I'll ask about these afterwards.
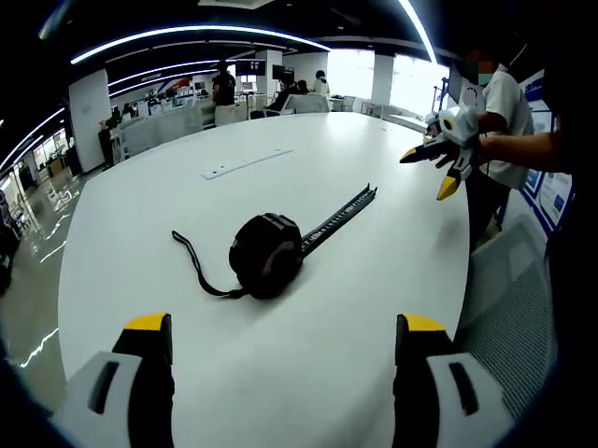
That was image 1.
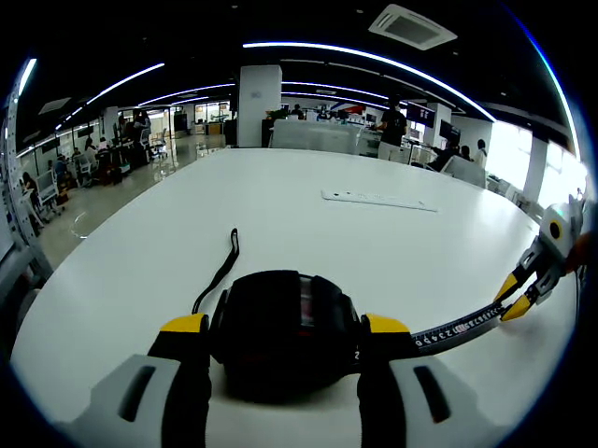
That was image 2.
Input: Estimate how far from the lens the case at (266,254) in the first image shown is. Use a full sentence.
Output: The image puts the case at (266,254) in the first image shown at a depth of 0.191m.
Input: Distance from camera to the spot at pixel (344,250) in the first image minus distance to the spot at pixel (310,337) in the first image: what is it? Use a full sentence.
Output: The additional distance from the camera to the spot at pixel (344,250) in the first image, beyond the spot at pixel (310,337) in the first image, is 0.100m.
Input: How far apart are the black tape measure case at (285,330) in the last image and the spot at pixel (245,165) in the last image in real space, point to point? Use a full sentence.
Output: The Euclidean distance from the black tape measure case at (285,330) in the last image to the spot at pixel (245,165) in the last image measures 0.612m.
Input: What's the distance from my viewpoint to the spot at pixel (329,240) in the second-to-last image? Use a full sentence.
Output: In camera coordinates, the spot at pixel (329,240) in the second-to-last image has a depth of 0.304m.
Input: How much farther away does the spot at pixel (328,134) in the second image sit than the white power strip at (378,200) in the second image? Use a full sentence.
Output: The spot at pixel (328,134) in the second image is farther from the camera than the white power strip at (378,200) in the second image by 0.529m.
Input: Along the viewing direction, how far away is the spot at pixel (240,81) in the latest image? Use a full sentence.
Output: The depth of the spot at pixel (240,81) in the latest image is 4.077m.
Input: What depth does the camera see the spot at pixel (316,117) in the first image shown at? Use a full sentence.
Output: The depth at the spot at pixel (316,117) in the first image shown is 1.248m.
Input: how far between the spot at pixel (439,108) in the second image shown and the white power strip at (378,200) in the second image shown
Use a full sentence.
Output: The vector from the spot at pixel (439,108) in the second image shown to the white power strip at (378,200) in the second image shown has a length of 6.942m.
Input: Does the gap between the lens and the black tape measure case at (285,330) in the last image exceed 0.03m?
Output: Yes.
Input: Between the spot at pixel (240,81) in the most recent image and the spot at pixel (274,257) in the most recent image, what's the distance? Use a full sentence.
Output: The estimated distance from the spot at pixel (274,257) in the most recent image to the spot at pixel (240,81) in the most recent image is 5.630m.
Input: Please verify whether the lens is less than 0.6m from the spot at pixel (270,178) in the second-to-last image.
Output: Yes.
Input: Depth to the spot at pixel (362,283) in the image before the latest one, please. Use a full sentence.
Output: Judging by eye, the spot at pixel (362,283) in the image before the latest one is 0.244m from the camera.
